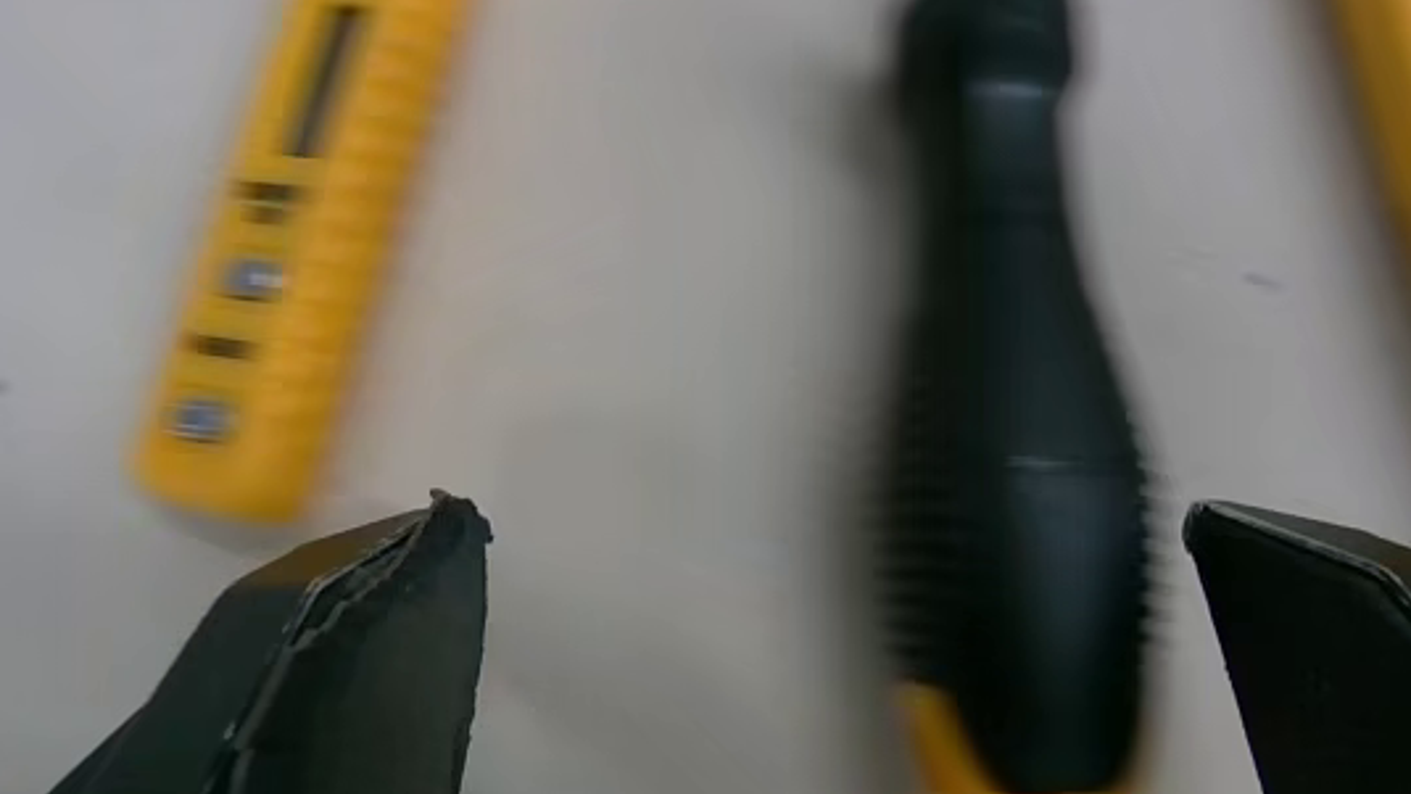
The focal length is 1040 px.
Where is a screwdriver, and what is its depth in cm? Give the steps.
Location: (1014, 481)
Opposite edges: (903, 364), (1114, 364)
Size in the image = 1114 − 903 = 211 px
True size ≈ 2.1 cm
Depth = focal length × true size / size in the image = 1040 × 2.1 / 211 = 10.4 cm
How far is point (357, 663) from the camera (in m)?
0.067
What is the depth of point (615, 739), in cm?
11.2
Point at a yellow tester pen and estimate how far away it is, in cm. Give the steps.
Location: (288, 273)
Opposite edges: (235, 152), (400, 207)
Size in the image = √((400 − 235)² + (207 − 152)²) = 174 px
True size ≈ 2.0 cm
Depth = focal length × true size / size in the image = 1040 × 2.0 / 174 = 12.0 cm
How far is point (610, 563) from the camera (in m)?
0.115
